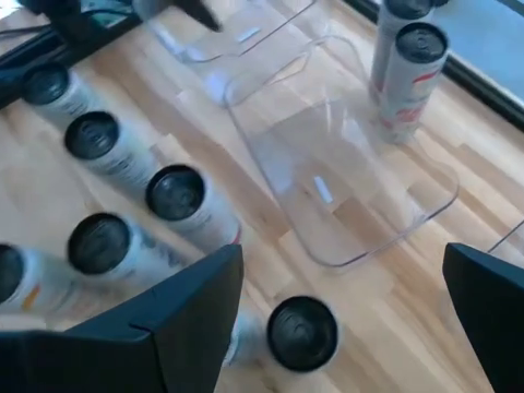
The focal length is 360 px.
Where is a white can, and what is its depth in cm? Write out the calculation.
Position in the image: (15, 280)
Opposite edges: (35, 314), (40, 252)
Size in the image = √((40 − 35)² + (314 − 252)²) = 62 px
Actual size ≈ 5.3 cm
Depth = focal length × actual size ÷ size in the image = 360 × 5.3 ÷ 62 = 30.8 cm
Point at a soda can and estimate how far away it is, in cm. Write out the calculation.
Position in the image: (185, 201)
Opposite edges: (176, 232), (214, 187)
Size in the image = √((214 − 176)² + (232 − 187)²) = 59 px
Actual size ≈ 5.3 cm
Depth = focal length × actual size ÷ size in the image = 360 × 5.3 ÷ 59 = 32.3 cm
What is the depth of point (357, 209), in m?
0.457
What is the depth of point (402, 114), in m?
0.424
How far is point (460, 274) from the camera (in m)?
0.096
